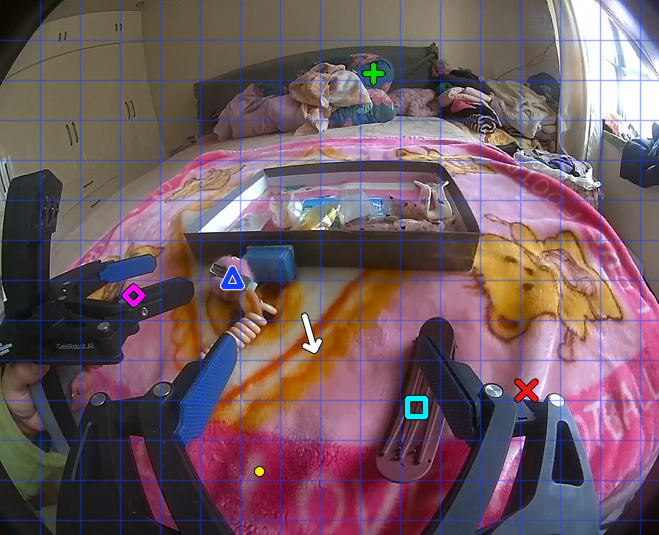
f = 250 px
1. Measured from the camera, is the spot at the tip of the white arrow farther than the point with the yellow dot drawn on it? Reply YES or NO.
YES
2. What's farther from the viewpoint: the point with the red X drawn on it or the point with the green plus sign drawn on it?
the point with the green plus sign drawn on it
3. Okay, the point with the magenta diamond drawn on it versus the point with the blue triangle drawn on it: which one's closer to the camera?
the point with the magenta diamond drawn on it
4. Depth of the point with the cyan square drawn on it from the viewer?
125 mm
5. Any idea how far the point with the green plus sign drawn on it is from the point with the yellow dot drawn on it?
1534 mm
